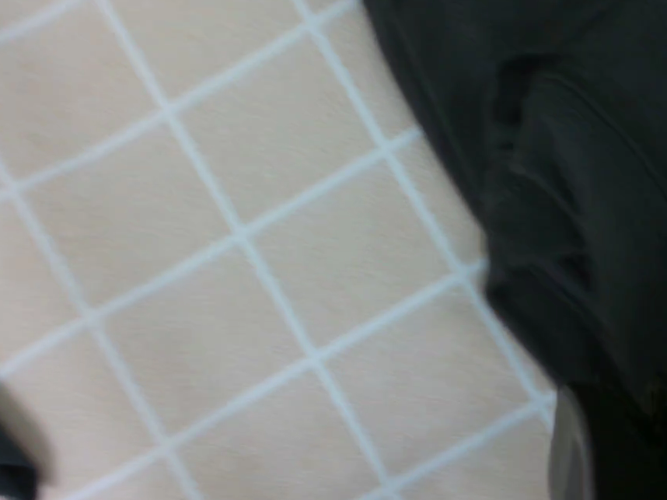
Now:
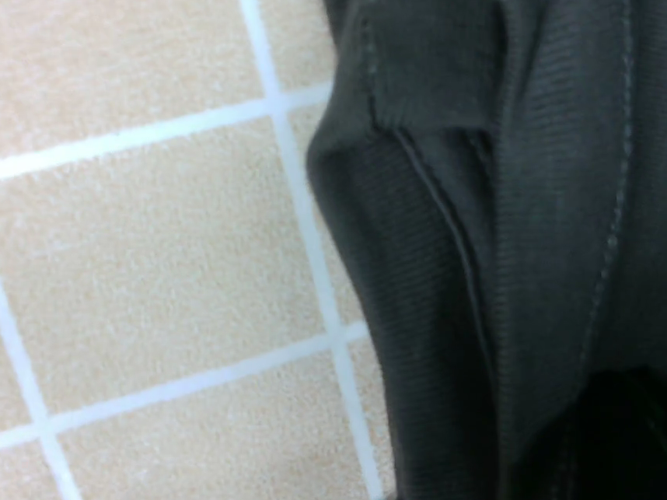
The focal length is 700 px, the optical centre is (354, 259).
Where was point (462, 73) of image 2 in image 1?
[561, 229]
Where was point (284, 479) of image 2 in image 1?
[531, 497]
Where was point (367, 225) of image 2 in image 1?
[533, 328]
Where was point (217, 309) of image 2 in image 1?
[461, 397]
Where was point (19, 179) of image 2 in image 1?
[343, 350]
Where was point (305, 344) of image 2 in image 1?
[518, 408]
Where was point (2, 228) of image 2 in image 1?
[340, 378]
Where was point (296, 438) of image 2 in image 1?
[530, 468]
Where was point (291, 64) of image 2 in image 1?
[465, 251]
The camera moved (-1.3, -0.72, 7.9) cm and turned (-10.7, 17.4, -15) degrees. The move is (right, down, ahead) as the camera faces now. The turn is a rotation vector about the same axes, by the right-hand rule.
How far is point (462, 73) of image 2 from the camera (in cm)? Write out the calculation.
In image 1: (561, 229)
Lens distortion: small
Without the rotation = (561, 229) rotated by (10.7, -17.4, 15) degrees = (364, 127)
Parallax in x = 364 - 462 = -98 px
Pixels from centre = 364 - 354 = 10 px
Depth = (focal length · move right - pixels from centre · move ahead) / parallax = (700 · (-1.3) - 10 · 7.9) / (-98) = (-910 - 79) / (-98) = -989 / (-98) = 10.1 cm
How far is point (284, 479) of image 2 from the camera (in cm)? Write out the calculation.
In image 1: (531, 497)
Lens distortion: small
Without the rotation = (531, 497) rotated by (10.7, -17.4, 15) degrees = (267, 364)
Parallax in y = 364 - 479 = -115 px
Pixels from centre = 364 - 259 = 105 px
Depth = (focal length · move down - pixels from centre · move ahead) / parallax = (700 · (-0.72) - 105 · 7.9) / (-115) = (-504 - 829.5) / (-115) = -1333.5 / (-115) = 11.6 cm
